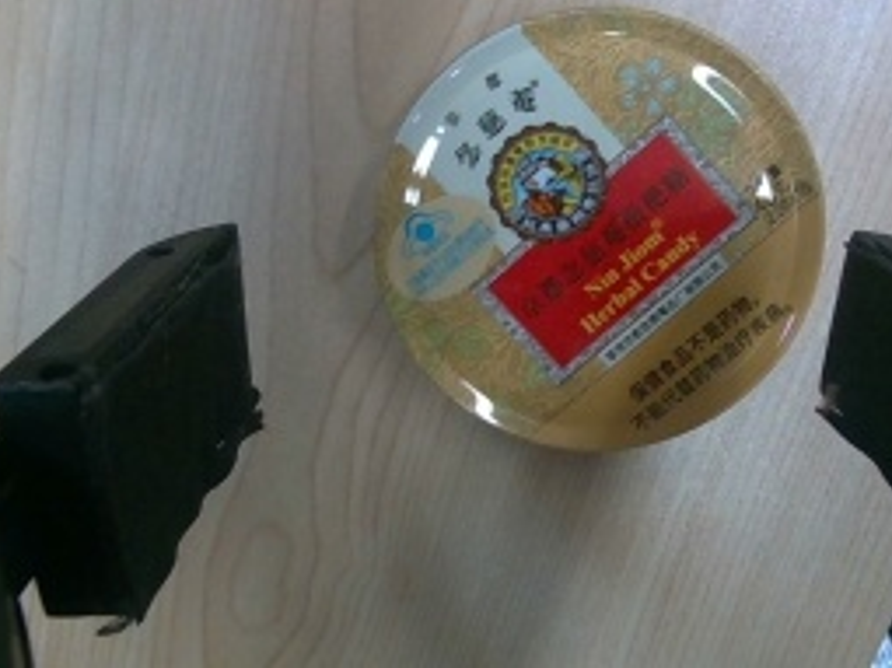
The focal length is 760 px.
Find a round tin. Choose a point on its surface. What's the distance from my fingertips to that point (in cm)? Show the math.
Where the fingertips would meet: pixel (533, 299), depth ≈ 11.4 cm
Round tin: pixel (599, 239), depth ≈ 11.8 cm
Ahead = object depth - fingertip depth = 11.8 - 11.4 = 0.4 cm
Right of the fingertips ≈ 1.1 cm
Down from the fingertips ≈ -0.9 cm
Straight-line distance = √(ahead² + right² + down²) = √(0.4² + 1.1² + (-0.9)²) = 1.5 cm
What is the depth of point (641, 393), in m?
0.121
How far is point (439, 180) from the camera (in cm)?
11.8
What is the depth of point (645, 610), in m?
0.153
